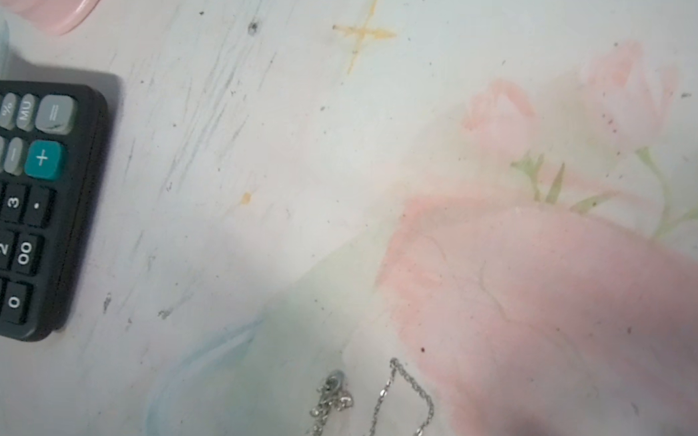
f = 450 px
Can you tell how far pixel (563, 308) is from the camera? Approximately 11.1 cm
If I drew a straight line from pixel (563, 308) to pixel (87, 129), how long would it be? Approximately 23.9 cm
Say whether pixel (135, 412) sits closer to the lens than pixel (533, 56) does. No
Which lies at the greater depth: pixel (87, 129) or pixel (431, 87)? Pixel (87, 129)
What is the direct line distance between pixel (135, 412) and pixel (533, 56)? Approximately 20.3 cm
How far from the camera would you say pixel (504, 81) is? Approximately 14.2 cm
